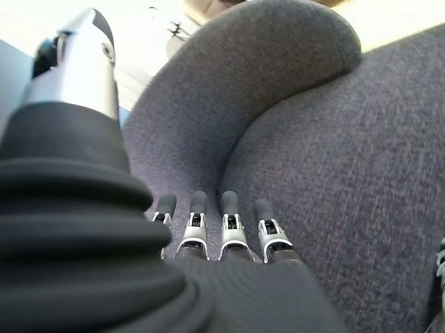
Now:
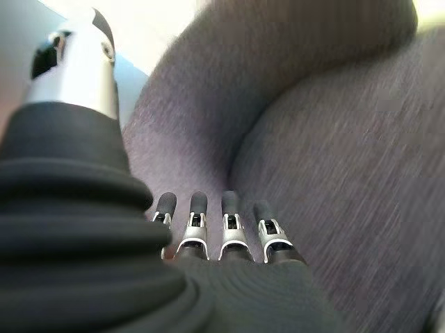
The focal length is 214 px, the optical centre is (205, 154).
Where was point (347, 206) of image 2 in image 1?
[334, 208]
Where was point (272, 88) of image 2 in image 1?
[247, 114]
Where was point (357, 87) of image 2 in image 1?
[320, 106]
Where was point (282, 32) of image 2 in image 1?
[251, 66]
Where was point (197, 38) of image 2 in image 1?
[175, 75]
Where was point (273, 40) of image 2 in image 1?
[244, 73]
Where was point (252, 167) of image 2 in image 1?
[239, 187]
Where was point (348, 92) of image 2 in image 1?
[314, 111]
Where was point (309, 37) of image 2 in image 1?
[274, 69]
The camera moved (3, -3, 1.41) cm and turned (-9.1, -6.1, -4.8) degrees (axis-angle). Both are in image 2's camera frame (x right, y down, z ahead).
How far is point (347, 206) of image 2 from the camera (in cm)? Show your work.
Same point in image 1: (334, 208)
Lens distortion: small
Corrected for the turn = (334, 208) rotated by (9.1, 6.1, 4.8) degrees = (359, 187)
Disparity in y = 187 - 206 = -19 px
Pixels from centre = 187 - 154 = 33 px
Depth = (focal length · move down - pixels from centre · move ahead) / disparity = (214 · (-3) - 33 · 1.41) / (-19) = (-642 - 46.53) / (-19) = -688.53 / (-19) = 36.2 cm
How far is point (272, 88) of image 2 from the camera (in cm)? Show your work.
Same point in image 1: (247, 114)
Lens distortion: small
Corrected for the turn = (247, 114) rotated by (9.1, 6.1, 4.8) degrees = (279, 81)
Disparity in x = 279 - 272 = 7 px, too small to triangulate
Estimated depth ≈ 73.4 cm
